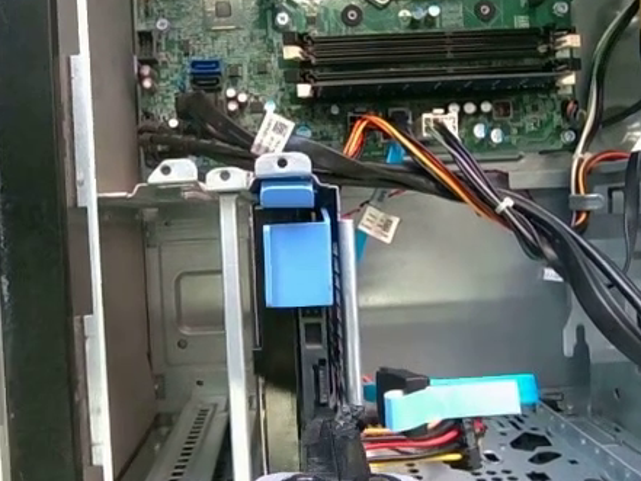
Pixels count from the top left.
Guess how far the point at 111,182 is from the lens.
248 millimeters
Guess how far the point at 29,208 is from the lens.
157 millimeters
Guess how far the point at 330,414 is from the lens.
181 millimeters
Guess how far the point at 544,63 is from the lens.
318 millimeters
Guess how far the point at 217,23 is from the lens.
312 millimeters
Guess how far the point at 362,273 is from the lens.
342 millimeters
